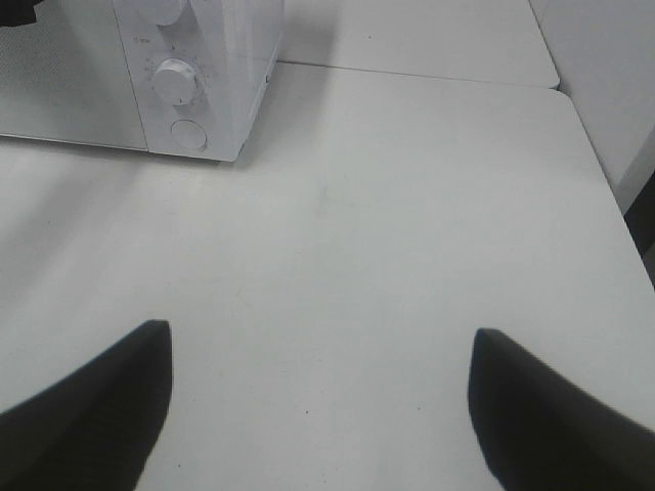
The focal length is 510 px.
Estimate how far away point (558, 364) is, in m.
0.39
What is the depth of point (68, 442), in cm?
6.9
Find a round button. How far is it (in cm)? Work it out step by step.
Location: (189, 135)
Endpoints: (172, 134), (206, 134)
Size in the image = 206 - 172 = 34 px
Actual size ≈ 3.4 cm
Depth = focal length · actual size / size in the image = 510 · 3.4 / 34 = 51.0 cm
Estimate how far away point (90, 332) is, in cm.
39.3
